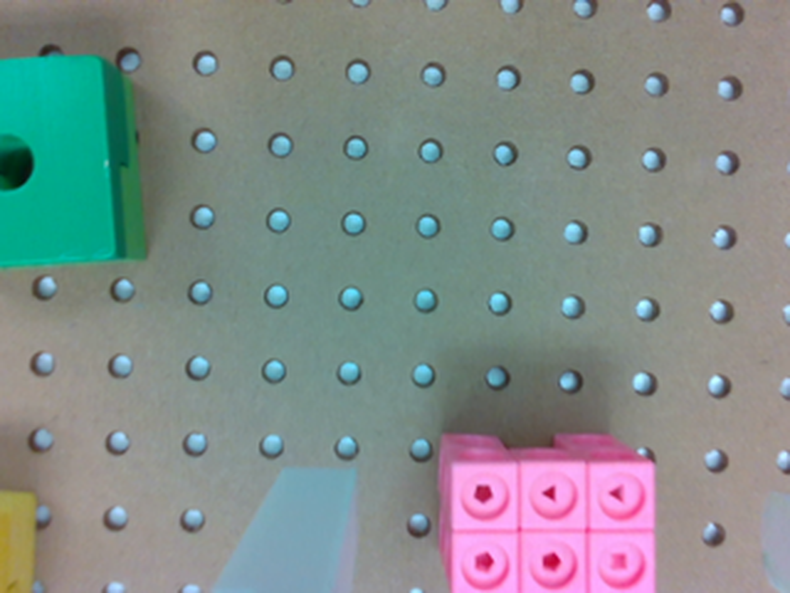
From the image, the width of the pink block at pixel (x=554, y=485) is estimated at 19 millimetres.
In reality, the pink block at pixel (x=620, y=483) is 20 millimetres wide.
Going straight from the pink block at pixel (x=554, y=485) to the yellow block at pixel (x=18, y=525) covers 167 millimetres.
